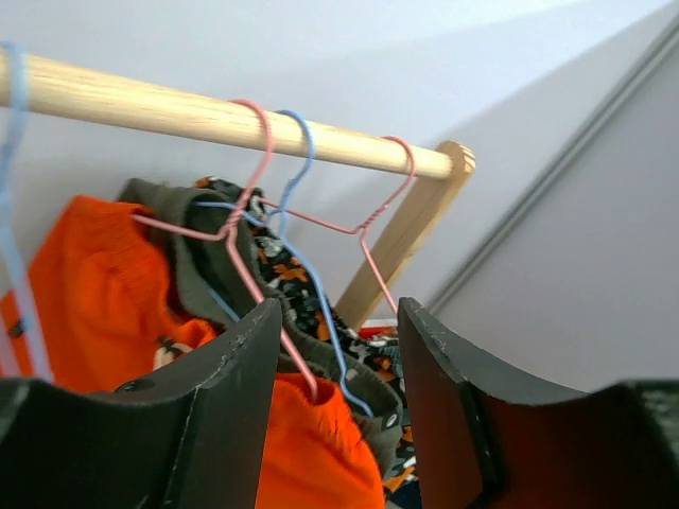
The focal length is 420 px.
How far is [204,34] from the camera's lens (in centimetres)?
47.2

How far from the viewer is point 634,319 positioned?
2.563ft

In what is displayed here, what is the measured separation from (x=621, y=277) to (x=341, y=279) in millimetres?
568

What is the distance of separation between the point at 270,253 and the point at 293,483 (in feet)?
0.780

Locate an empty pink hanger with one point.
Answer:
(368, 220)

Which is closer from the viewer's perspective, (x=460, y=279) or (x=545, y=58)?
(x=545, y=58)

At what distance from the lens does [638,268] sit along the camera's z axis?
78.1cm

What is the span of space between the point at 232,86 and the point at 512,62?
0.464 m

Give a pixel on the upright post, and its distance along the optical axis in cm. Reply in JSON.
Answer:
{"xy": [408, 228], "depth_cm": 47.0}

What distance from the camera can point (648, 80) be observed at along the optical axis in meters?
0.786

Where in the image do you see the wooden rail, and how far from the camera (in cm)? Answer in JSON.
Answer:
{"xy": [212, 117], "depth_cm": 25.7}

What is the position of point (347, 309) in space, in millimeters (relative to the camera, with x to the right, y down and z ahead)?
(11, 75, 554)

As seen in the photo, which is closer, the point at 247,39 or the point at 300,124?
the point at 300,124

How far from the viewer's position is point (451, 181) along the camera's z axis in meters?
0.421

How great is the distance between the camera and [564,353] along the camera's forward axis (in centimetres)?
88.4

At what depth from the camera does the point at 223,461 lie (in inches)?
3.16

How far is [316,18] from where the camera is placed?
508 mm

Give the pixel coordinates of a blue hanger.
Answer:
(318, 286)

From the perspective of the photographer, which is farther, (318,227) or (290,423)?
(318,227)

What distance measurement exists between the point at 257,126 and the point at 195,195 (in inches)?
5.73

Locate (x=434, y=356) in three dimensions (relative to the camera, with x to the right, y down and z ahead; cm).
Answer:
(2.1, 2.3, 9.2)
